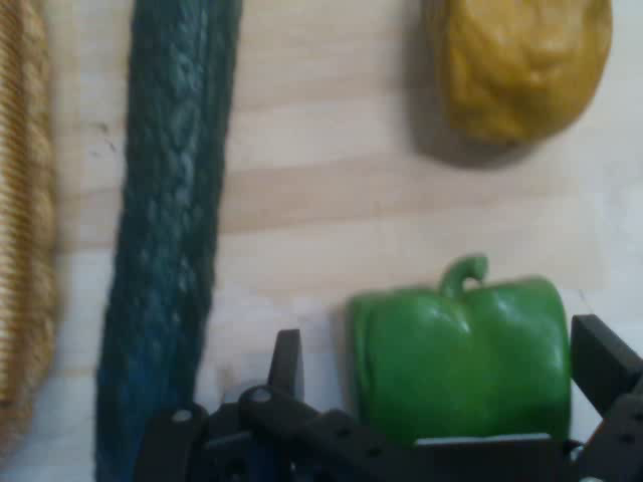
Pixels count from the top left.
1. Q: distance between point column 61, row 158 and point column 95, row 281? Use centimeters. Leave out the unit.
5.2
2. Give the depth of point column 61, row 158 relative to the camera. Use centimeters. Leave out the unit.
24.5
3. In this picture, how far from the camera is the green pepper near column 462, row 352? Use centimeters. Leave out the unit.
17.9
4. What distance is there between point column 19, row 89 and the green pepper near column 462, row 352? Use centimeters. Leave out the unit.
17.1
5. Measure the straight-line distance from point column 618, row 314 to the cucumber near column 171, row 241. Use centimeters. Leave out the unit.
16.1
